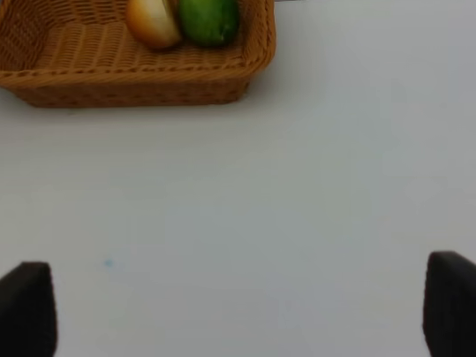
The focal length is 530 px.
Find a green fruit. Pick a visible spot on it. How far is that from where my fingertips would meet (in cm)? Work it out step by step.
Where the fingertips would meet: pixel (241, 284), depth: about 12.0 cm
Green fruit: pixel (208, 8), depth: about 52.2 cm
Ahead = object depth - fingertip depth = 52.2 - 12.0 = 40.2 cm
Right of the fingertips: about -1.6 cm
Down from the fingertips: about -16.7 cm
Distance = sqrt(ahead^2 + right^2 + down^2) = sqrt(40.2^2 + (-1.6)^2 + (-16.7)^2) = 43.6 cm
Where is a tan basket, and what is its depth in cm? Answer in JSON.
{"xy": [57, 45], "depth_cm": 58.5}
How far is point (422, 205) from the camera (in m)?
0.41
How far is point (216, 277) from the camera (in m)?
0.39
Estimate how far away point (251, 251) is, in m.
0.40
